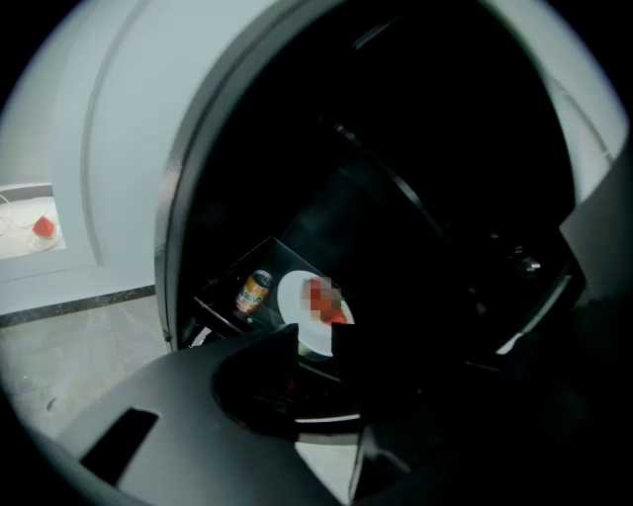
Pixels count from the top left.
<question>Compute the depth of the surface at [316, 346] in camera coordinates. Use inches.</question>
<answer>6.3 in.</answer>
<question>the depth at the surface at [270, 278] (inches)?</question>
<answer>13.5 in.</answer>
